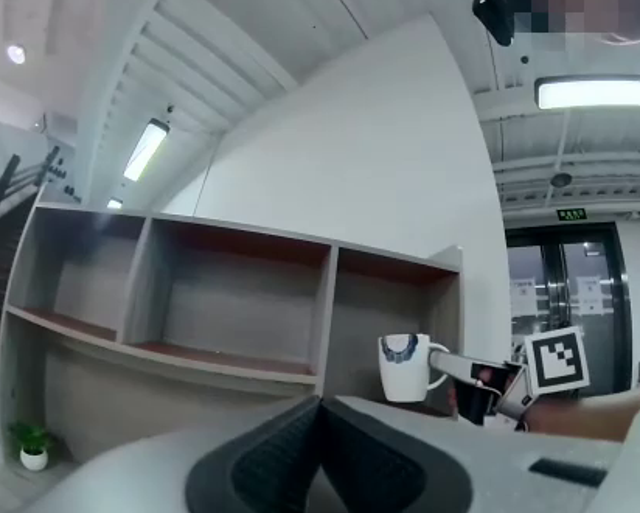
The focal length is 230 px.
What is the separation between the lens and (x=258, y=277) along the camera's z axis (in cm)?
46.9

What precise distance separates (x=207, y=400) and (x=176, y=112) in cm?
245.9

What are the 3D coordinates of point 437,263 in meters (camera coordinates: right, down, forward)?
(0.219, 0.010, 0.411)

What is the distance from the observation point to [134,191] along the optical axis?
3015 millimetres

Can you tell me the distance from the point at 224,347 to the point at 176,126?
98.37 inches

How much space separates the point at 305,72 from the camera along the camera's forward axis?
146.2cm

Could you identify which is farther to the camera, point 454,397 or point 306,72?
point 306,72

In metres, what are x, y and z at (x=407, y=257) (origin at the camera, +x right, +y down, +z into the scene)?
(0.156, 0.000, 0.404)

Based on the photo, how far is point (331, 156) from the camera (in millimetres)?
986

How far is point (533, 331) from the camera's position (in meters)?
2.084

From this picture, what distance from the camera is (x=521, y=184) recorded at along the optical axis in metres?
2.073

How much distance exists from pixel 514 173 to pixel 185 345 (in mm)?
2724

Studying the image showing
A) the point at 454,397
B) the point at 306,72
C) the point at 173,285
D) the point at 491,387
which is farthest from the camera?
the point at 306,72

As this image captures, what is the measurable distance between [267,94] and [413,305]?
198.8cm

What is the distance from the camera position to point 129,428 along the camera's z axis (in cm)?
33.3

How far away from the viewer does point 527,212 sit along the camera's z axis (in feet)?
7.089

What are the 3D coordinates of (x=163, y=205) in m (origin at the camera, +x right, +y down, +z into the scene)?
(-2.058, -0.707, 2.770)

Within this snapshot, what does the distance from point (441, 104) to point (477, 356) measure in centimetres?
83.4

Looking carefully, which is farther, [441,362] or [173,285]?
[173,285]

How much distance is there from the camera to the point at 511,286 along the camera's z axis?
241.8 centimetres

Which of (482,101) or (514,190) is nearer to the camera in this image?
(482,101)

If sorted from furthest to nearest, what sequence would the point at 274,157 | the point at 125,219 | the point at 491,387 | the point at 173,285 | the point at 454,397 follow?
the point at 274,157 → the point at 173,285 → the point at 125,219 → the point at 454,397 → the point at 491,387

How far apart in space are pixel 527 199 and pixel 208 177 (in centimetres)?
342.6
